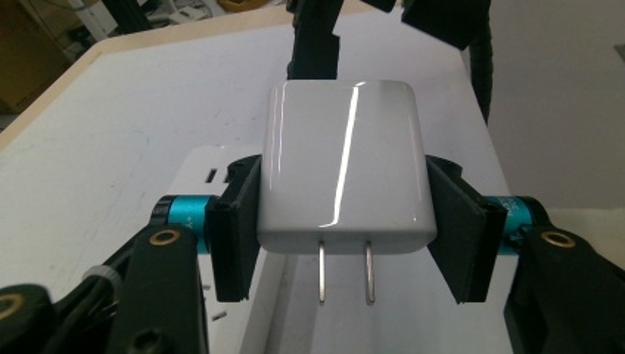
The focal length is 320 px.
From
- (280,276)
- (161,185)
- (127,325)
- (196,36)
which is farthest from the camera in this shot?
(196,36)

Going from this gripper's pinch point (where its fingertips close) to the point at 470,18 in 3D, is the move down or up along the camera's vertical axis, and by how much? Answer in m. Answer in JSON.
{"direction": "up", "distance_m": 0.056}

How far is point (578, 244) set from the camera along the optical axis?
2.66 inches

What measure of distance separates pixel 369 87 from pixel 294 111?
0.090 feet

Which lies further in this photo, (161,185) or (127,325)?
(161,185)

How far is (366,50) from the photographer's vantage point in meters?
0.35

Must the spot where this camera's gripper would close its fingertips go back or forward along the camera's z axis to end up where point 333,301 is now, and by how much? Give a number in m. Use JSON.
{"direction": "forward", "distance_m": 0.066}

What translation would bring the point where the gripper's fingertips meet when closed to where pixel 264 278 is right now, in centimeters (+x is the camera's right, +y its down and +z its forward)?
(-3.5, 4.6, 5.7)

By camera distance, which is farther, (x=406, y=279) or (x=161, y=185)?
(x=161, y=185)

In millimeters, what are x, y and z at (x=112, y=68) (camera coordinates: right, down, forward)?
(-289, -157, 459)

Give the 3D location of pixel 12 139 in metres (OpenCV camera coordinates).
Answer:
(-0.361, -0.045, 0.381)

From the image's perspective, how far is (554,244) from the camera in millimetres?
68

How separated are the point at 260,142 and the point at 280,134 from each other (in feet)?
0.62

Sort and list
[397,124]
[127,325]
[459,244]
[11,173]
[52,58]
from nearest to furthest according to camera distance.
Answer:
[127,325], [459,244], [397,124], [11,173], [52,58]

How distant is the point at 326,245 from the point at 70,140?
0.38m

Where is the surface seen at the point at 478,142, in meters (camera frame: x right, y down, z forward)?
(0.121, -0.025, 0.233)

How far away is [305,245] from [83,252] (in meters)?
0.23

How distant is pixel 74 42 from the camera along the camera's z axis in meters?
2.66

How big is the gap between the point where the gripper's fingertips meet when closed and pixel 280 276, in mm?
100

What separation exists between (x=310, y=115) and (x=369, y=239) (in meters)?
0.04

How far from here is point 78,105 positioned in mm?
405

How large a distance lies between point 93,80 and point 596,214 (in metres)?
0.61

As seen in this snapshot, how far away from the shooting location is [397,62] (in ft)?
1.05

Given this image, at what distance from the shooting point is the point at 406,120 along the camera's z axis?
100mm

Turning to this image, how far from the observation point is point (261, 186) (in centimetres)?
9.4

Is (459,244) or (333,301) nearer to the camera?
(459,244)

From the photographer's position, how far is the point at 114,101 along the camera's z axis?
0.39 metres
